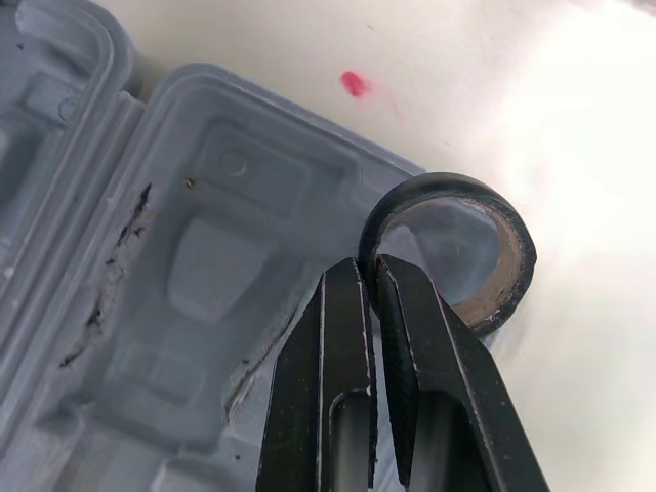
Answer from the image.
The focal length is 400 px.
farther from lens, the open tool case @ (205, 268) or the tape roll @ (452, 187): the open tool case
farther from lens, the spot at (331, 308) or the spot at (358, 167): the spot at (358, 167)
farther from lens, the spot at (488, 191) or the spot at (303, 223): the spot at (303, 223)
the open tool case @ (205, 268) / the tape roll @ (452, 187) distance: 7.5 cm
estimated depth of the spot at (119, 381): 12.2 cm
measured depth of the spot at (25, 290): 10.7 cm
